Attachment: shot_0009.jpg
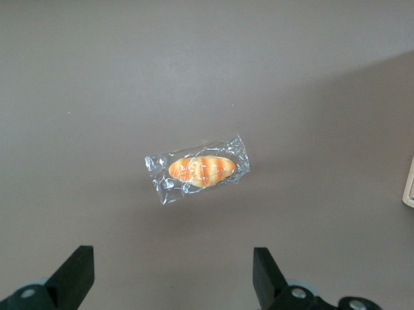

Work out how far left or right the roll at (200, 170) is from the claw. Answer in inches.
1.2 right
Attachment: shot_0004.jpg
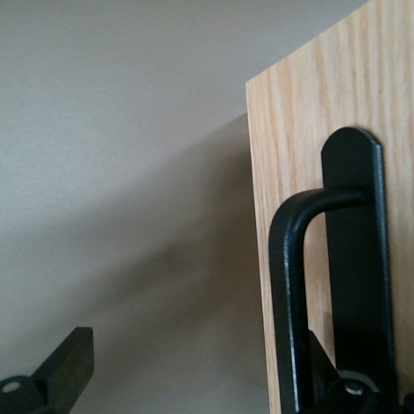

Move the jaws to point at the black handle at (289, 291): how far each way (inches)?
1.5 right, 1.3 up
